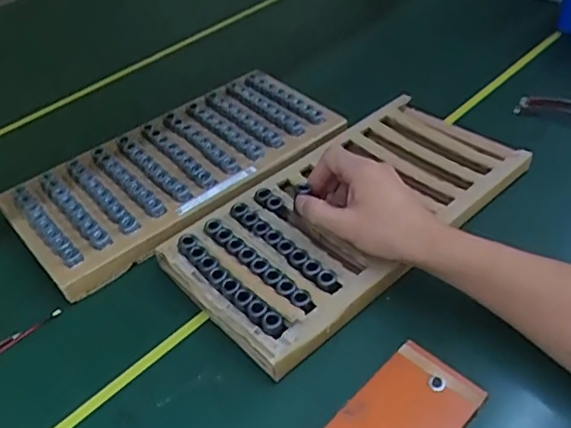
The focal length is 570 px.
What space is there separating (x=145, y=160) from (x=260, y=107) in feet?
0.52

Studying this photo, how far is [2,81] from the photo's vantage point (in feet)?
4.25

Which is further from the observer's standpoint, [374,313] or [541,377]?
[374,313]

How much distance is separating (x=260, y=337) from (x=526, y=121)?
40.6 cm

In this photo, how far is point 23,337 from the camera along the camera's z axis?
51.0cm

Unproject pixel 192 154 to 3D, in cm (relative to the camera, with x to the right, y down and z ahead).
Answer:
(-10.4, -6.6, 63.8)

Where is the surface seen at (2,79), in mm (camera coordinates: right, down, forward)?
(-644, -306, 1297)

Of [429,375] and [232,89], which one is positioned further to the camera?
[232,89]

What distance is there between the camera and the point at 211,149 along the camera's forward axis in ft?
2.11

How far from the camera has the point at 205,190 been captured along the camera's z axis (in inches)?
23.54

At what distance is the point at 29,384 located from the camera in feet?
1.57

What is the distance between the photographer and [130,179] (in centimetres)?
61.5

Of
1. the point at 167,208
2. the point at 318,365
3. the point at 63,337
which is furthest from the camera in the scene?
the point at 167,208

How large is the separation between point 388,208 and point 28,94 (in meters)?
1.09

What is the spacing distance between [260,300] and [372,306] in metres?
0.10

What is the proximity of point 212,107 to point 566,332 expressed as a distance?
47.2cm

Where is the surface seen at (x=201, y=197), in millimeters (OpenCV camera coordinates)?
(-87, -17, 588)

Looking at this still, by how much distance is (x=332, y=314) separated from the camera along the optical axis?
0.47 meters

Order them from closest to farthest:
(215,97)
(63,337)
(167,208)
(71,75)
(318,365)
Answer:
1. (318,365)
2. (63,337)
3. (167,208)
4. (215,97)
5. (71,75)

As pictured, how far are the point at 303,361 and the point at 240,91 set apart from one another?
0.39m

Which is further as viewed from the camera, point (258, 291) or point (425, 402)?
point (258, 291)

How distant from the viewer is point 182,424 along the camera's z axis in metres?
0.44

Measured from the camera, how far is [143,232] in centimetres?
56.1
